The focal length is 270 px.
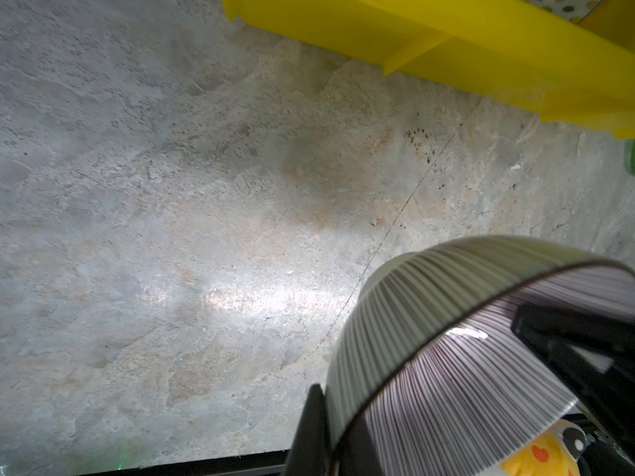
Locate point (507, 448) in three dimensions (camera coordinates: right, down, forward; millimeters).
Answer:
(85, 87, 113)

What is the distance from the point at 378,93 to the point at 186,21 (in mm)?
127

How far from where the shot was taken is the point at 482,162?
232mm

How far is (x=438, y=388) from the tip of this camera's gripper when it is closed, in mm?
69

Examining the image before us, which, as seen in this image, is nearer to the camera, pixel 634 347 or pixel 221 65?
pixel 634 347

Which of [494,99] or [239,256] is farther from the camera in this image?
[494,99]

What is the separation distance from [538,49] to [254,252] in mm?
188

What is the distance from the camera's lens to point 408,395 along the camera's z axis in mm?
127

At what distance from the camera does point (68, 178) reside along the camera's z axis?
6.47 inches

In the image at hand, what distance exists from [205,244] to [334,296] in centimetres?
10.9

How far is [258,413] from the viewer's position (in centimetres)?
23.7

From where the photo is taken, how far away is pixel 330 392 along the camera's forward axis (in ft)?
0.257

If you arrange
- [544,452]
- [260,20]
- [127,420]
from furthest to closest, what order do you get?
[544,452] → [127,420] → [260,20]

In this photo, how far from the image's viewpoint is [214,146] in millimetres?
179

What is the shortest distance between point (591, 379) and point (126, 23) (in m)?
0.259

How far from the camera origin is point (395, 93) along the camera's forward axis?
7.84 inches

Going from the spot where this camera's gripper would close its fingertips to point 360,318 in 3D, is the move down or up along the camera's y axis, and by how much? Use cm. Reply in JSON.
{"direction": "up", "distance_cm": 2.9}

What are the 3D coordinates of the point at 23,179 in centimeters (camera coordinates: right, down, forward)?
(-16.7, -3.1, 15.9)

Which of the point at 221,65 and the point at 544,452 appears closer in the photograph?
the point at 221,65

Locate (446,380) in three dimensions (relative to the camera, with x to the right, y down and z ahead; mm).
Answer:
(64, 66, 128)

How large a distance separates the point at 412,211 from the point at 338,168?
0.075 m

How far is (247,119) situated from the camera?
18.0cm

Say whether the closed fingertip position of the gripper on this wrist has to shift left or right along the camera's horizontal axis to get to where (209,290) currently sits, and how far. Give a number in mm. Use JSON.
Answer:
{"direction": "left", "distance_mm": 83}

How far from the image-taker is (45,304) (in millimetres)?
177

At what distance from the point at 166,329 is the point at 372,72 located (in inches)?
9.01

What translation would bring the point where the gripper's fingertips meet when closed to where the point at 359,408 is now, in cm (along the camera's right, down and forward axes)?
(0.7, -1.6, -3.2)

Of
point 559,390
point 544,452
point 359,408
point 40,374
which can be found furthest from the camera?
point 544,452
